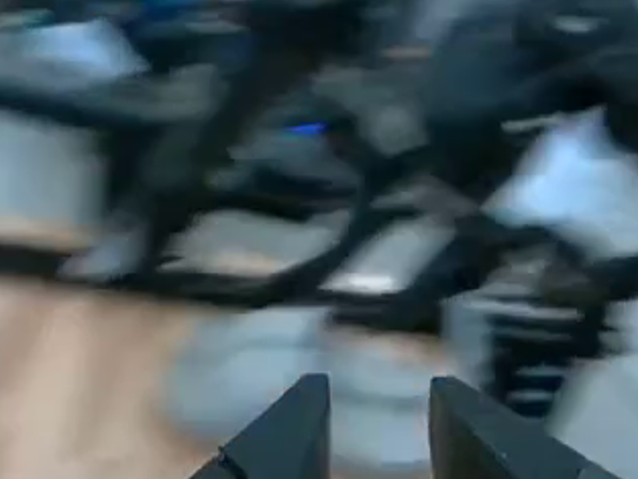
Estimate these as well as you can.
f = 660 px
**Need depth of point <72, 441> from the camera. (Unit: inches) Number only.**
16.9

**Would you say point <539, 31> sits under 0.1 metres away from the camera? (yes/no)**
no

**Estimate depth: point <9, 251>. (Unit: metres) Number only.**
0.704

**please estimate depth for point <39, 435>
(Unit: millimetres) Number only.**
427

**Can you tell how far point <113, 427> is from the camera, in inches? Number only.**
17.8

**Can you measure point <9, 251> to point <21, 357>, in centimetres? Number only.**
24.8

